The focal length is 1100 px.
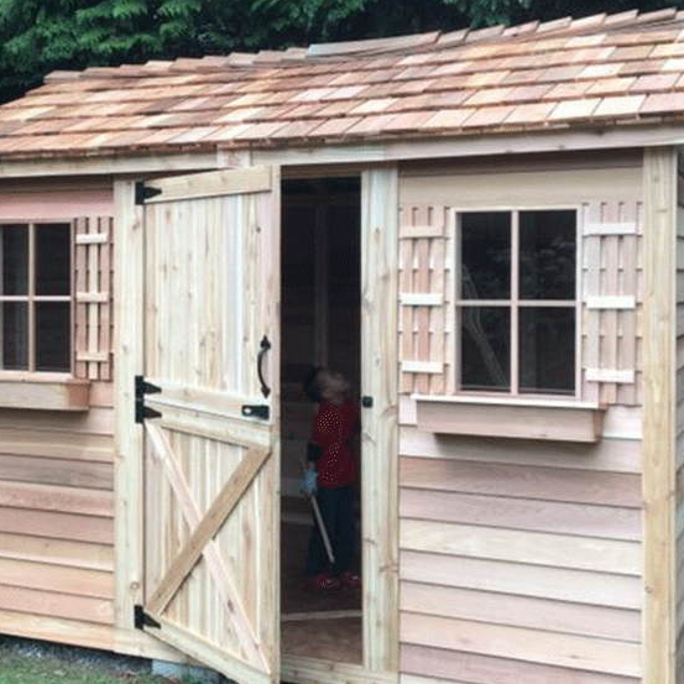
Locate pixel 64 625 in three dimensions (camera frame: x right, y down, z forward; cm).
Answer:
(-145, 149, 574)

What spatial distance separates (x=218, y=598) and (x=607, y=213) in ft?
7.85

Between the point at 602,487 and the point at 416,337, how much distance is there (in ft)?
3.38

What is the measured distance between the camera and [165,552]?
5.29m

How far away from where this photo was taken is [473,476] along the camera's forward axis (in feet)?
15.9

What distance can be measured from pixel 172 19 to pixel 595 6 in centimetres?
334

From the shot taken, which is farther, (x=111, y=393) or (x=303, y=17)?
(x=303, y=17)

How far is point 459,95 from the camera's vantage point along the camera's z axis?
5.07 meters

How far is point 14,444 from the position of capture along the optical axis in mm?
5856

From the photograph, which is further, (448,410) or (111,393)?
(111,393)

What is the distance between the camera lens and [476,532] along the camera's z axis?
15.9ft

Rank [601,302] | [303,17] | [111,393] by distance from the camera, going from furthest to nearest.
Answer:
[303,17], [111,393], [601,302]

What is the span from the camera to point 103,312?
5582 millimetres

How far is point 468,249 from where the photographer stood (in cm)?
484

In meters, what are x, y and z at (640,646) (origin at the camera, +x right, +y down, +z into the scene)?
(1.22, 1.25, 4.52)

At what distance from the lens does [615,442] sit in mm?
4577

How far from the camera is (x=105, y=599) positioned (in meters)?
5.63

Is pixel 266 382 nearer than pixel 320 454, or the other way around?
pixel 266 382

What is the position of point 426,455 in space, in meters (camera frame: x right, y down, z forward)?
(0.38, 0.51, 4.92)

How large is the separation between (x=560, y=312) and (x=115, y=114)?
2.70 meters

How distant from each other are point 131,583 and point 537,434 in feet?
7.45

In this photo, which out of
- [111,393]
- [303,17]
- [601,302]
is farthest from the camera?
[303,17]

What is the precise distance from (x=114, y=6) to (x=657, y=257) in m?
5.68
